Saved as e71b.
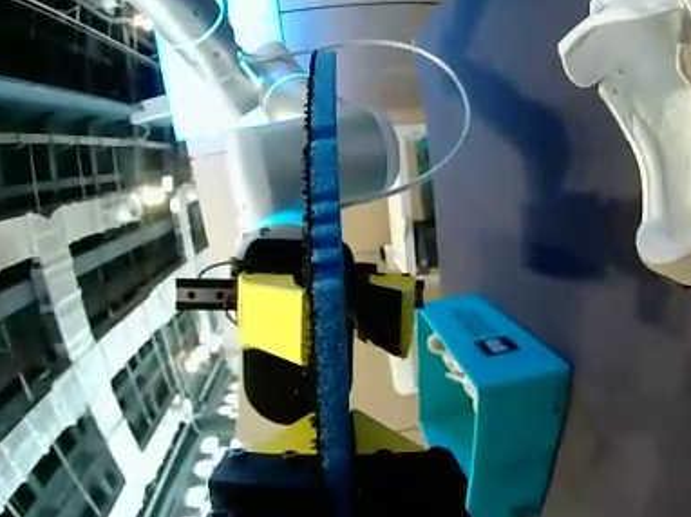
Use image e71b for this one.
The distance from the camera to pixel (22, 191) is 3.70 metres.
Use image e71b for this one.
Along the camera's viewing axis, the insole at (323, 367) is 0.08 metres out.
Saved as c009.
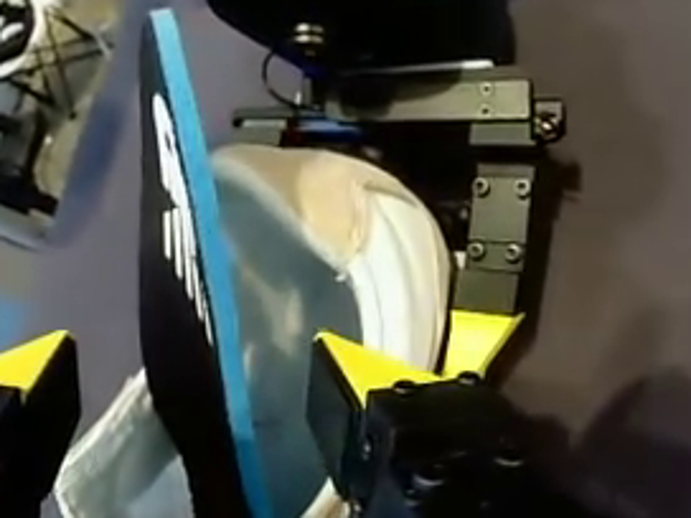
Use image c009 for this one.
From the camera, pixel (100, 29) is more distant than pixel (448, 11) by 1.87 metres.
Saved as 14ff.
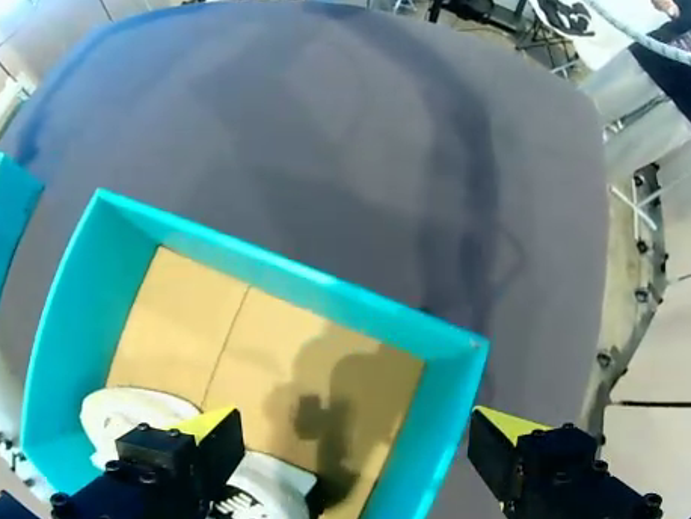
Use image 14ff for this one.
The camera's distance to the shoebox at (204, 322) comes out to 0.34 metres.
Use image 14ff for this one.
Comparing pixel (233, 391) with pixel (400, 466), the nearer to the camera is pixel (400, 466).
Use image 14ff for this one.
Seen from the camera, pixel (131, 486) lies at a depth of 0.05 metres.
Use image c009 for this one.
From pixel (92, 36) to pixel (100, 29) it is 0.05 metres.
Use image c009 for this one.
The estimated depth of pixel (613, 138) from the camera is 0.20 metres.
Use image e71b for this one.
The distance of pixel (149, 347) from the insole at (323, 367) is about 6.93 metres.
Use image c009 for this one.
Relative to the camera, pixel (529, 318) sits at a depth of 0.20 metres.
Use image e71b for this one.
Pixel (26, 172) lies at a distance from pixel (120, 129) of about 2.21 metres.
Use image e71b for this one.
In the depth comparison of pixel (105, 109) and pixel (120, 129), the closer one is pixel (105, 109).
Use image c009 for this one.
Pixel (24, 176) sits 2.09 metres from the camera.
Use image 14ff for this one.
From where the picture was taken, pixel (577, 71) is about 1.63 metres away.
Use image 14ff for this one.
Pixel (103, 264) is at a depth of 0.27 metres.
